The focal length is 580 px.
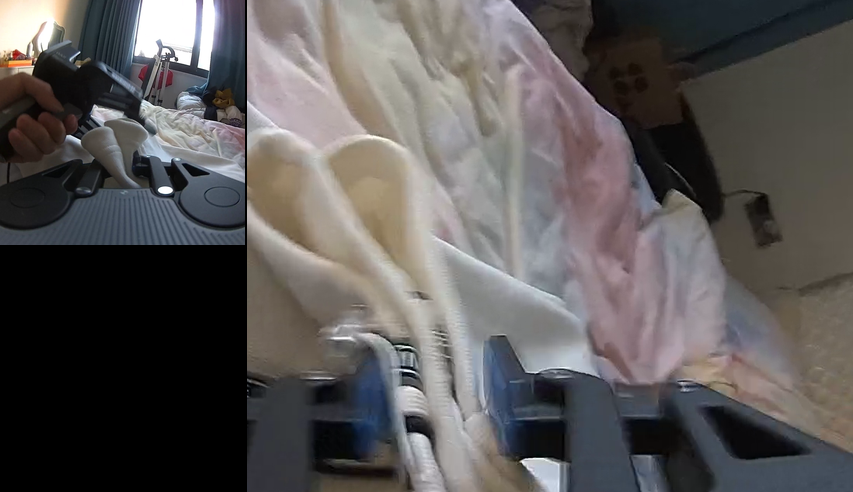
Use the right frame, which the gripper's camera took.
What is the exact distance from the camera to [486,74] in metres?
0.47

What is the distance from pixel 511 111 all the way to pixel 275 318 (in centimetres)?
35.0

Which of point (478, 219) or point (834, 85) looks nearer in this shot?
point (478, 219)

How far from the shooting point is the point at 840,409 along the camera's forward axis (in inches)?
56.34

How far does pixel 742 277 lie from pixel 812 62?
914 millimetres

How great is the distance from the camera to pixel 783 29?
2.05 m

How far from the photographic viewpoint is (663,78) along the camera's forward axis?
1.78 metres

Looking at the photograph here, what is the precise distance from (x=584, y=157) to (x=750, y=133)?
159.0 centimetres

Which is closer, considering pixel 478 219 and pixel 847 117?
pixel 478 219

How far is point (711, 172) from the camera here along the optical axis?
192.9cm

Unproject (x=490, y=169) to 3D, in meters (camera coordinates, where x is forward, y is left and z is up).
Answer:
(0.448, 0.046, 0.059)

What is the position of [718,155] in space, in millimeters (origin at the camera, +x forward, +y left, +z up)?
(2067, -628, 324)

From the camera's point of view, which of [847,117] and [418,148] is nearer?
[418,148]

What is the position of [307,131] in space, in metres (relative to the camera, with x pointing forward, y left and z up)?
(0.246, 0.110, 0.052)

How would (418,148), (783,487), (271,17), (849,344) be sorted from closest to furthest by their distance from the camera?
(783,487) → (271,17) → (418,148) → (849,344)

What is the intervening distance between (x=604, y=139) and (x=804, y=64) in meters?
1.73

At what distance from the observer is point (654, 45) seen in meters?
1.75

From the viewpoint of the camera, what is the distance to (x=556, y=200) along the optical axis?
1.838 feet

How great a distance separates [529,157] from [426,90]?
0.14 m

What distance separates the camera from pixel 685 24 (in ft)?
6.49

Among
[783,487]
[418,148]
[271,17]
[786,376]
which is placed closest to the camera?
[783,487]

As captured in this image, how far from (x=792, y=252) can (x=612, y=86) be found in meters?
0.80

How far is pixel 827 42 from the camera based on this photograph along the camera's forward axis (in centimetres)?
202.8
